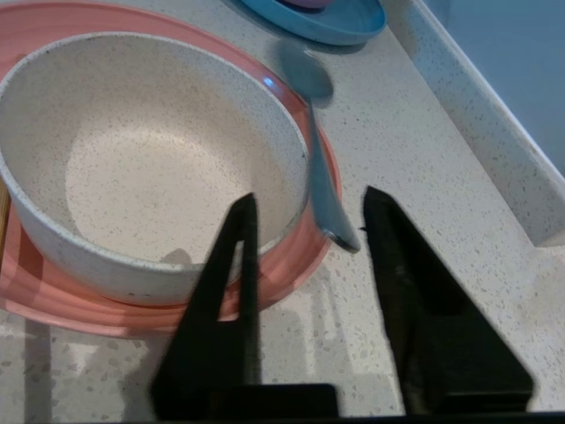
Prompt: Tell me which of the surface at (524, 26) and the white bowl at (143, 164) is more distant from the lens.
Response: The surface at (524, 26).

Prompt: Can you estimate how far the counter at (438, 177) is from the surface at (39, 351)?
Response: 285 mm.

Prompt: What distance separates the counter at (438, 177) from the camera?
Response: 309 mm.

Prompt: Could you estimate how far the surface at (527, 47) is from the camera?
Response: 333 mm.

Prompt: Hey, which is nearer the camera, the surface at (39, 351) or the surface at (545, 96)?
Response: The surface at (39, 351).

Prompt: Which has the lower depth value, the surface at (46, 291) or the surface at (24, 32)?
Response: The surface at (46, 291).

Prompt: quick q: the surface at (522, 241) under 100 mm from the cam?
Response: No.

